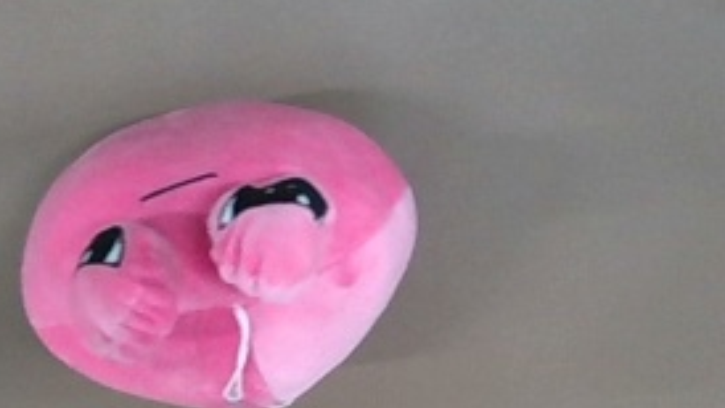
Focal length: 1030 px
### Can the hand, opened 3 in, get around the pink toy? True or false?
False

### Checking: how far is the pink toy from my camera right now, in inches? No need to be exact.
15 in

